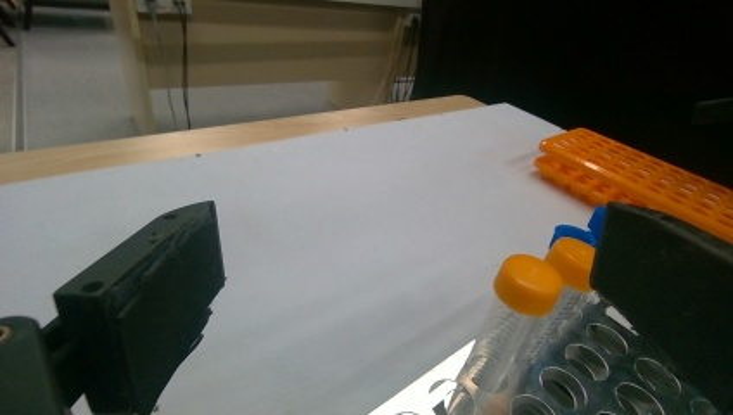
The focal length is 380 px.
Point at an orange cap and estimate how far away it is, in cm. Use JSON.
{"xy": [528, 280], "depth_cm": 12.7}
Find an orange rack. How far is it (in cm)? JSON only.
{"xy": [593, 166], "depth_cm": 43.5}
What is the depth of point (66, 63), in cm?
238.7
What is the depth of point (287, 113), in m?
2.212
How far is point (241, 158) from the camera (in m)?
0.418
